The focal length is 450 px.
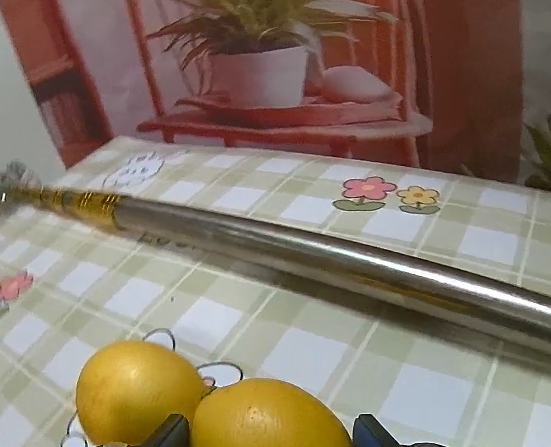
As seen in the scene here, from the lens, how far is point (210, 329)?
10.32 inches

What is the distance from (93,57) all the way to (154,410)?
0.730 metres

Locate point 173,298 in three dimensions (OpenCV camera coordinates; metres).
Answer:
(-0.067, 0.048, 0.293)

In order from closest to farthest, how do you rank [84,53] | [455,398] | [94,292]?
[455,398], [94,292], [84,53]

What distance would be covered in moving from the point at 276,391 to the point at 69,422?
0.168 metres

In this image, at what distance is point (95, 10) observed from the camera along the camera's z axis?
0.653 meters

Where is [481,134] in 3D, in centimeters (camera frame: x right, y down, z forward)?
(25.2, -12.0, 52.0)

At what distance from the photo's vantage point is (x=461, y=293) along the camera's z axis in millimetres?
212

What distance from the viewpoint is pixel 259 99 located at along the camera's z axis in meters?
0.644

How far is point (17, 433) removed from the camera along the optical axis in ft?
0.726

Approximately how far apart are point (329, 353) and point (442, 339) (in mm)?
61

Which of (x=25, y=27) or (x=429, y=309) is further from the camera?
(x=25, y=27)

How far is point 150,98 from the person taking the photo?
72.9 cm

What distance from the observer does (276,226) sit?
0.290m

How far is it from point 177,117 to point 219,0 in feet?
0.737

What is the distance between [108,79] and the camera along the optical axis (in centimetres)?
73.7

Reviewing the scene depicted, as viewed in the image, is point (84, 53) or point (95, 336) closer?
point (95, 336)

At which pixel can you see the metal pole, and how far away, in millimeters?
(414, 272), 229 millimeters
